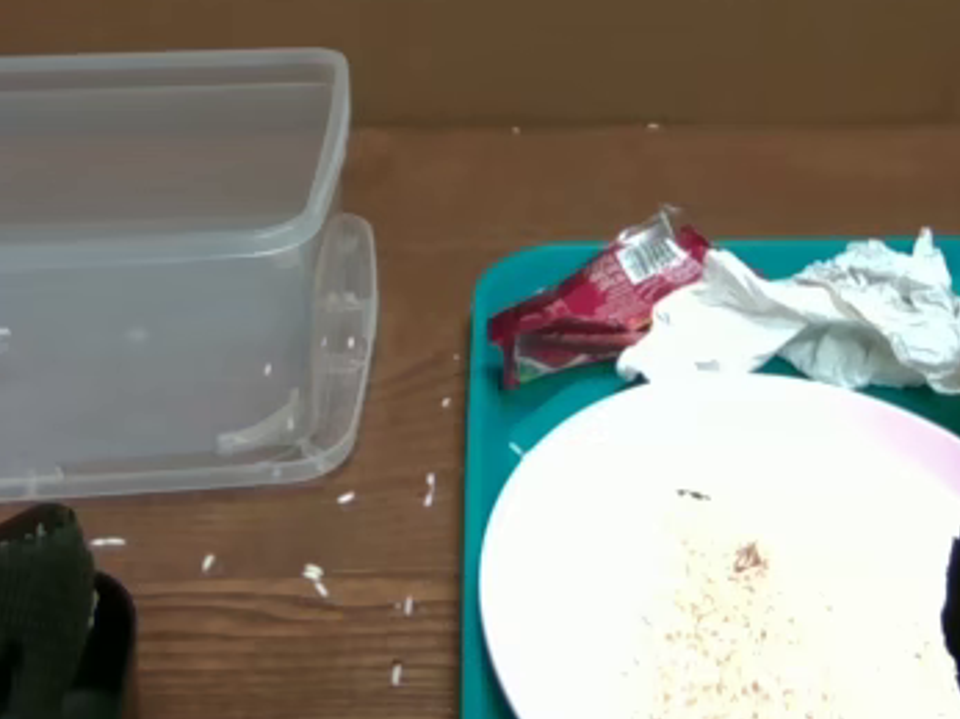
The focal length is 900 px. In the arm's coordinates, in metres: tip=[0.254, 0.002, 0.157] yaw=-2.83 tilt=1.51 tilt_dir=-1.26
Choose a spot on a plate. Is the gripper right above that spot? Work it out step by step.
Plate: at (706, 474)
Going straight down, the gripper lands: below the image
Offset right in the image ≈ 0.069 m
Offset up in the image ≈ 0.172 m
Image right, in the arm's axes = (cos(yaw), sin(yaw)) = (cos(-2.83), sin(-2.83)) = (-0.952, -0.307)
Image up, in the arm's axes = (-sin(yaw), cos(yaw)) = (0.307, -0.952)
Move = offset right × image right + offset up × image up = 0.069 × (-0.952, -0.307) + 0.172 × (0.307, -0.952) = (-0.013, -0.185) m
Goal = tip + move = (0.254, 0.002) + (-0.013, -0.185) = (0.241, -0.183) m
Distance to move = √((-0.013)² + (-0.185)²) = 0.185 m
Lined up (within 0.02 m)? 0.185 ≥ 0.02, so no
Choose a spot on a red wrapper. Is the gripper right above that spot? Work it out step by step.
Red wrapper: at (571, 327)
Going straight down, the gripper lands: below the image
Offset right in the image ≈ 0.023 m
Offset up in the image ≈ 0.233 m
Image right, in the arm's axes = (cos(yaw), sin(yaw)) = (cos(-2.83), sin(-2.83)) = (-0.952, -0.307)
Image up, in the arm's axes = (-sin(yaw), cos(yaw)) = (0.307, -0.952)
Move = offset right × image right + offset up × image up = 0.023 × (-0.952, -0.307) + 0.233 × (0.307, -0.952) = (0.050, -0.229) m
Goal = tip + move = (0.254, 0.002) + (0.050, -0.229) = (0.304, -0.227) m
Distance to move = √(0.050² + (-0.229)²) = 0.234 m
Lined up (within 0.02 m)? 0.234 ≥ 0.02, so no
